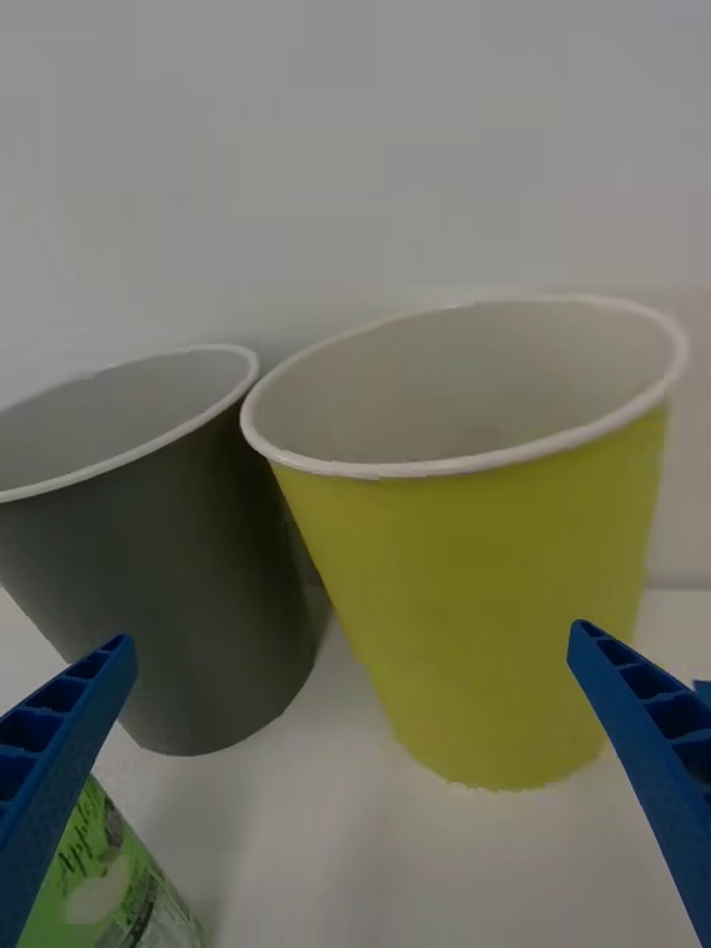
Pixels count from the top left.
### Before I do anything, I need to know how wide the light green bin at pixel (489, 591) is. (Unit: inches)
It's about 7.0 in across.

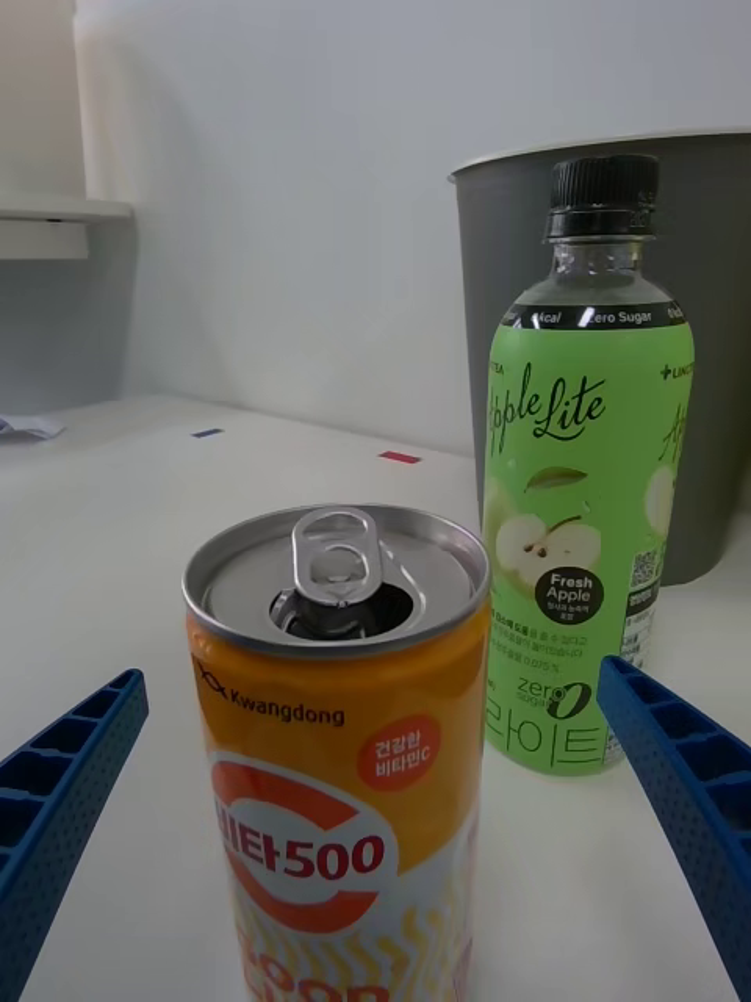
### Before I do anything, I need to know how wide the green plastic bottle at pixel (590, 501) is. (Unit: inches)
It's about 2.3 in across.

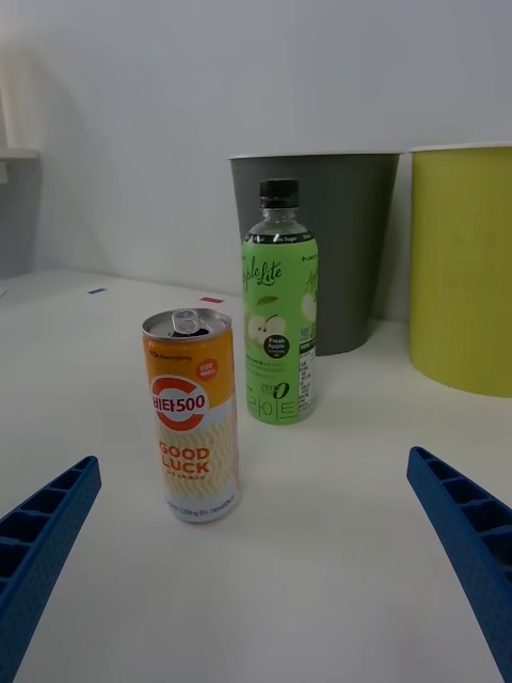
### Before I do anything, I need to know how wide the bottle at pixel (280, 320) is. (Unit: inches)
It's about 2.4 in across.

